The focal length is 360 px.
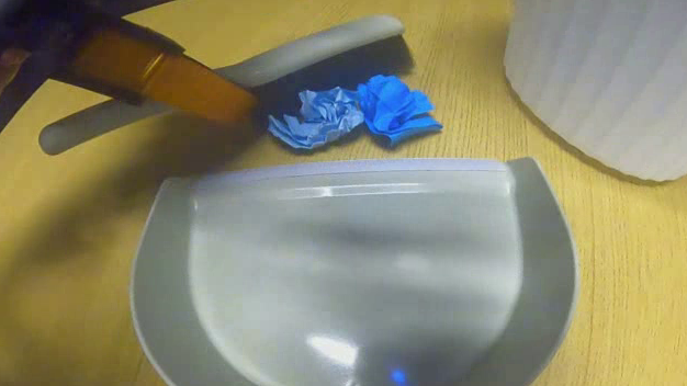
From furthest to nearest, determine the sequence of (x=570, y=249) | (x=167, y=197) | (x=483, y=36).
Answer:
(x=483, y=36) → (x=167, y=197) → (x=570, y=249)

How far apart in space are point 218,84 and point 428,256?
149 millimetres

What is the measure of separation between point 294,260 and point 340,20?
0.942 ft

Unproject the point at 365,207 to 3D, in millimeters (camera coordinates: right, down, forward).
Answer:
(11, 8, 180)

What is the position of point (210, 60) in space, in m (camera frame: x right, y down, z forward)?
(-0.129, -0.157, 0.312)

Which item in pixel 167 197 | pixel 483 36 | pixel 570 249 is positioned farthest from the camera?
pixel 483 36

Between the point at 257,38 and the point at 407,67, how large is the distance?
161 mm

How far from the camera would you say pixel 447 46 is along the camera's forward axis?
11.05 inches

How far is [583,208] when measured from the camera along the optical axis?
0.593ft

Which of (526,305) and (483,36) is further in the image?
(483,36)

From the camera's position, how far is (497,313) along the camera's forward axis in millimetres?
144

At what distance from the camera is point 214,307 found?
0.533ft

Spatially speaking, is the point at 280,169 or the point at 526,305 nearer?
the point at 526,305

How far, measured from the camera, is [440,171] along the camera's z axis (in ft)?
0.592

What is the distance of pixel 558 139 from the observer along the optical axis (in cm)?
21.3

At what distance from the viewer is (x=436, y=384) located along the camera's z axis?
0.424 ft

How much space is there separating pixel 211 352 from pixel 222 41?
343 millimetres

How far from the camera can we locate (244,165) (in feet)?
0.746

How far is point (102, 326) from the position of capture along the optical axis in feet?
0.578

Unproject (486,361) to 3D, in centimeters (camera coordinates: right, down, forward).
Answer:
(6.5, 8.1, 12.9)

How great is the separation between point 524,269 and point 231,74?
0.204 meters

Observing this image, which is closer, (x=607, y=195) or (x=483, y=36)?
(x=607, y=195)

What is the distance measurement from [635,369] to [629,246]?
0.277 ft
